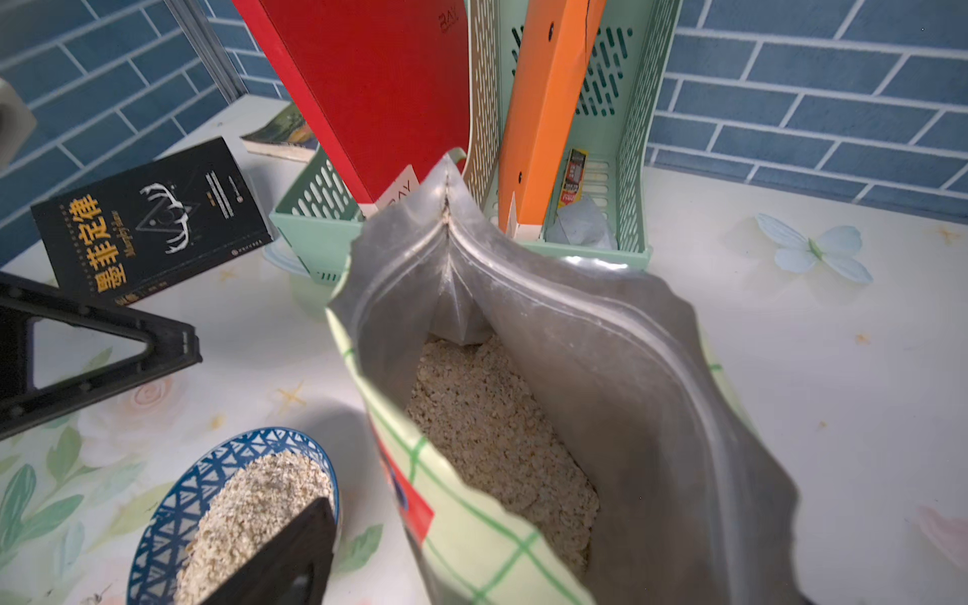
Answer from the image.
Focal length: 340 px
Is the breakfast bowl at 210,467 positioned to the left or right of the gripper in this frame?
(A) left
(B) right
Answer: A
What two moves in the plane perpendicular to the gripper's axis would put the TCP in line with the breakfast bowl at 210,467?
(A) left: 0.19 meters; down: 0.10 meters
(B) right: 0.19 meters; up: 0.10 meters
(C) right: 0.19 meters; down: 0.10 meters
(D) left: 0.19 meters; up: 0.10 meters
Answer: A
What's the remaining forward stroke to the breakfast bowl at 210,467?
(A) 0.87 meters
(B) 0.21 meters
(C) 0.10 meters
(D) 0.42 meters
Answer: C
